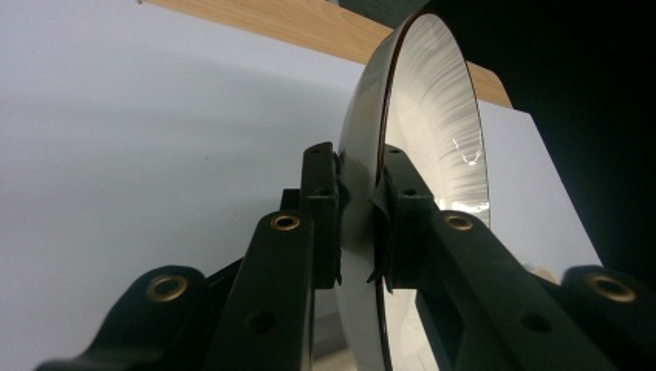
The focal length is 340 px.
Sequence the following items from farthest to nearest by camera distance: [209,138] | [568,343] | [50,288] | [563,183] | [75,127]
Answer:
[563,183]
[209,138]
[75,127]
[50,288]
[568,343]

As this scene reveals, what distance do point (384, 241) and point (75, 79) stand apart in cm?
17.5

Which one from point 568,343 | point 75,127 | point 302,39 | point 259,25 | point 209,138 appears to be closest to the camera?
point 568,343

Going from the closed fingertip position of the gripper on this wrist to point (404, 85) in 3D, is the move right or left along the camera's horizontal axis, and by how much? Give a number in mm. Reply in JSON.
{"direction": "right", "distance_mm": 30}

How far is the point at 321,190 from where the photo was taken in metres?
0.087

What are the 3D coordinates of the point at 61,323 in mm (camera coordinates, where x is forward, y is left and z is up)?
(129, 103, -54)

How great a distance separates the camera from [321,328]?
0.190 meters

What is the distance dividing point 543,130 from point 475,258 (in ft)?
2.269

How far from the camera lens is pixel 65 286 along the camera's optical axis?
0.438 feet

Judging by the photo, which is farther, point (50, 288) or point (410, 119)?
point (410, 119)

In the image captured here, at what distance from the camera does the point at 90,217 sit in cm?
14.8

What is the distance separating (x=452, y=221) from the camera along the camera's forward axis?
8.0 cm

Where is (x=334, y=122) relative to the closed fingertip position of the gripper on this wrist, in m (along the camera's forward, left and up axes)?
(0.159, 0.004, 0.057)

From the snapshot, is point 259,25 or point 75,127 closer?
point 75,127

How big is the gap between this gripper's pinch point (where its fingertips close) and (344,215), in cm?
1.4

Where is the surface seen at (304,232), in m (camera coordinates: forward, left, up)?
(0.074, 0.005, -0.011)

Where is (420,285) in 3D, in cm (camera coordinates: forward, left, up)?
(8.4, -2.3, -2.5)

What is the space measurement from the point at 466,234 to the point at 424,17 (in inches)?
4.96

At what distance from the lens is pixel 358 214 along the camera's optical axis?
0.096m

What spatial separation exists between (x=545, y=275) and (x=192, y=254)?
1.304 ft

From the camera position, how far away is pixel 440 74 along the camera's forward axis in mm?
181

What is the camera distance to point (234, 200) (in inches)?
7.57

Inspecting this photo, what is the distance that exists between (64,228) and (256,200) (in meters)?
0.092

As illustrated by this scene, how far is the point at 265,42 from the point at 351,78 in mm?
87

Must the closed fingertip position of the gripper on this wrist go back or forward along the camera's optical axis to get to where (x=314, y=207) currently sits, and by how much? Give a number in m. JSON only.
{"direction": "back", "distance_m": 0.029}

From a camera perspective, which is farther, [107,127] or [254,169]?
[254,169]

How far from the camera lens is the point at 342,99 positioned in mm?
288
